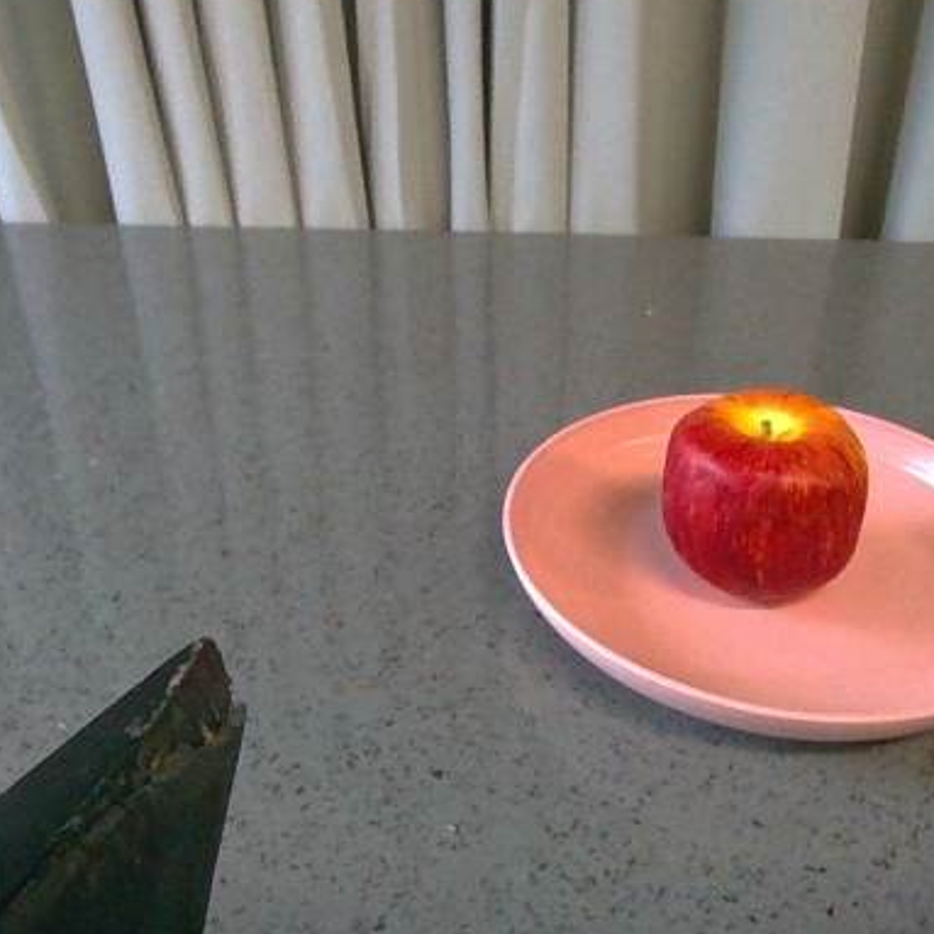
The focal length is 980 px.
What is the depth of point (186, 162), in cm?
70.4
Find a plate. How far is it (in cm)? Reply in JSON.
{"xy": [903, 666], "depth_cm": 31.3}
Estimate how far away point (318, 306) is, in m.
0.597
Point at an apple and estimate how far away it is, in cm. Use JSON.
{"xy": [764, 496], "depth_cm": 30.3}
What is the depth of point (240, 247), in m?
0.693
